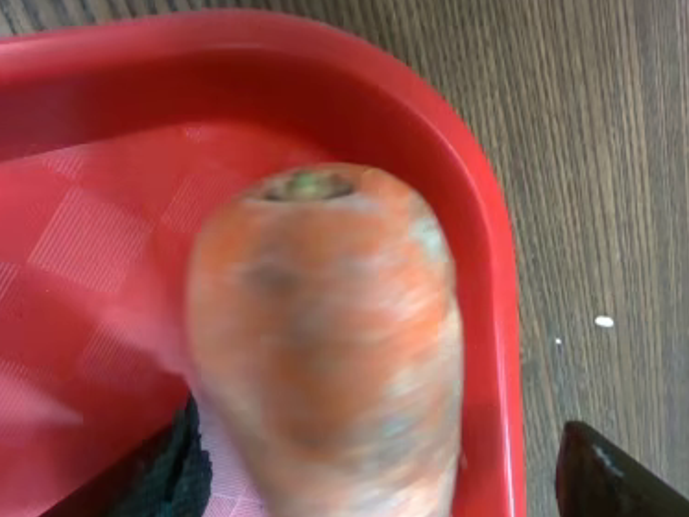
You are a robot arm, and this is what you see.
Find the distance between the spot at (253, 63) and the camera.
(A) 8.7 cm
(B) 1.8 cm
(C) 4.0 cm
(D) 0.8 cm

(A)

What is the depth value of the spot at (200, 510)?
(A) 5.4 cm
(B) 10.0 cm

(B)

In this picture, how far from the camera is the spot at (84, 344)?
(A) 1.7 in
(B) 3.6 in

(B)

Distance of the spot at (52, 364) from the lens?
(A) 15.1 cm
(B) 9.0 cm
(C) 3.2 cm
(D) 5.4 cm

(B)

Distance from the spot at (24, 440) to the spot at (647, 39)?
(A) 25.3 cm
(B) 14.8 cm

(B)

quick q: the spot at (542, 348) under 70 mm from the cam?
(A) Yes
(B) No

(B)

